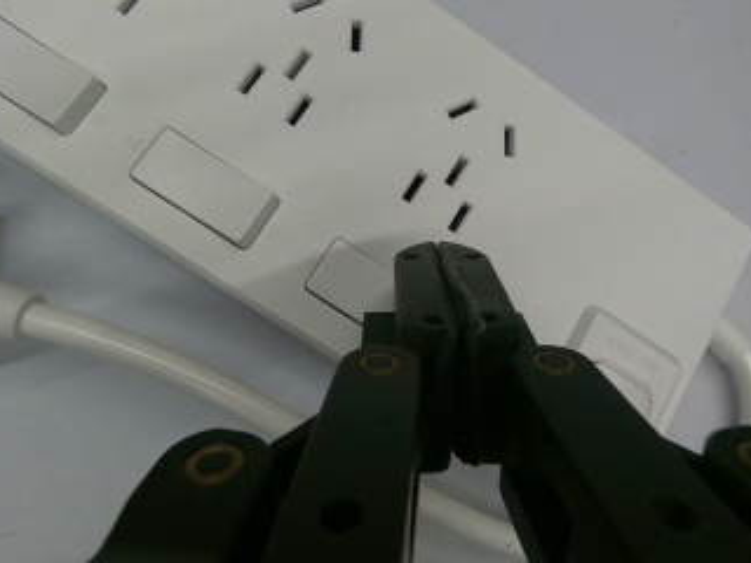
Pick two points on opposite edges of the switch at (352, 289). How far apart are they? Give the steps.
Physical size ≈ 1.4 cm
Edges: (339, 311), (372, 258)
Size in the image = √((372 - 339)² + (311 - 258)²) = 62 px
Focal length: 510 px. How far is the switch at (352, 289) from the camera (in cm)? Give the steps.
Depth = focal length · physical size / size in the image = 510 · 1.4 / 62 = 11.5 cm
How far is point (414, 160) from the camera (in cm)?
12.0
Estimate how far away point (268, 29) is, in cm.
11.8
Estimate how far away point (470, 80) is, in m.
0.125
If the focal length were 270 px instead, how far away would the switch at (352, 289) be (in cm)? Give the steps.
Depth = focal length · physical size / size in the image = 270 · 1.4 / 62 = 6.1 cm
